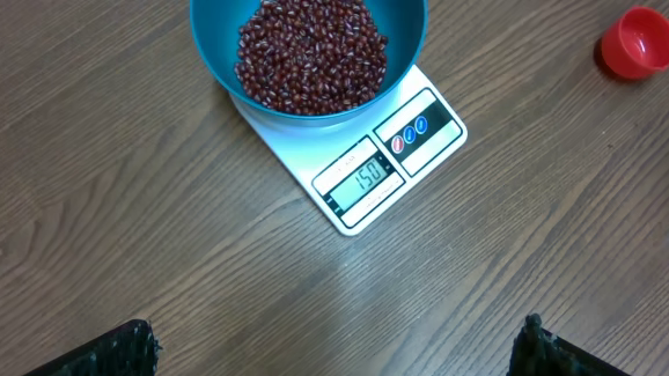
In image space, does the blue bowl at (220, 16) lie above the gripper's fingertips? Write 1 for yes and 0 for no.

1.

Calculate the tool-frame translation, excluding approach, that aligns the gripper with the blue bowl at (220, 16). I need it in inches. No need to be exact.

You'd move 4 in left and 3 in up.

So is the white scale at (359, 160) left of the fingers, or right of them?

Right for the white scale at (359, 160).

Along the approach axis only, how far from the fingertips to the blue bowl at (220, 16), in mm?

259 mm from the fingertips.

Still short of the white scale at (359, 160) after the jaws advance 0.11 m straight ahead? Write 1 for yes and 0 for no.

1

